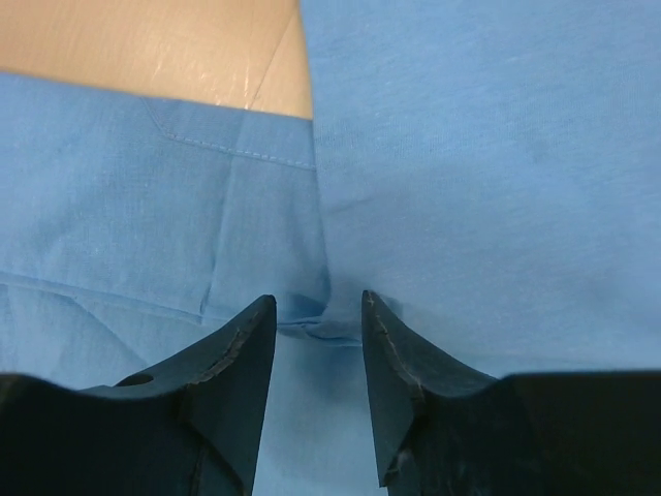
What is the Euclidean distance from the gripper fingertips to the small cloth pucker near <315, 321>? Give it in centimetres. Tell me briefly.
The distance separating the small cloth pucker near <315, 321> from the fingertips is 1.2 cm.
